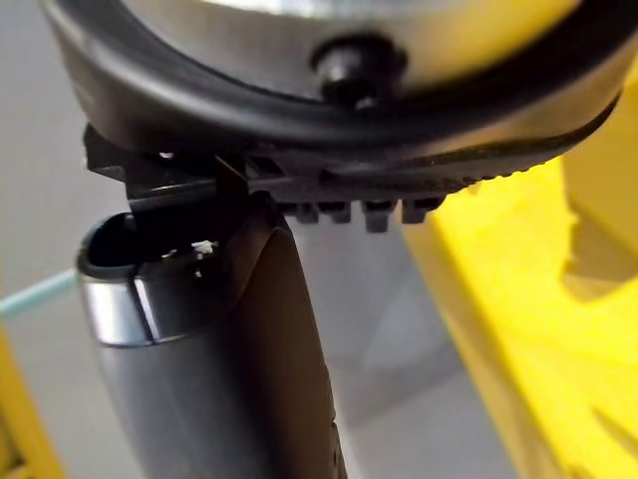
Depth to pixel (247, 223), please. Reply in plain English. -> The camera is 2.4 inches from pixel (247, 223).
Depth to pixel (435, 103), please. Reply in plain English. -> The camera is 2.2 inches from pixel (435, 103).
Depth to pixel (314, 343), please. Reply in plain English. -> The camera is 3.6 inches from pixel (314, 343).
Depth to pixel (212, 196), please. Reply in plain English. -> The camera is 2.5 inches from pixel (212, 196).
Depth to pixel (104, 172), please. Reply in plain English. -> The camera is 2.8 inches from pixel (104, 172).
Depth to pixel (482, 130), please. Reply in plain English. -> The camera is 2.2 inches from pixel (482, 130).
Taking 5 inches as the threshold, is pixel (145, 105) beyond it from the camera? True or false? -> False.
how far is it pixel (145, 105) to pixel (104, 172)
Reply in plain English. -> Close to 1.0 inches.
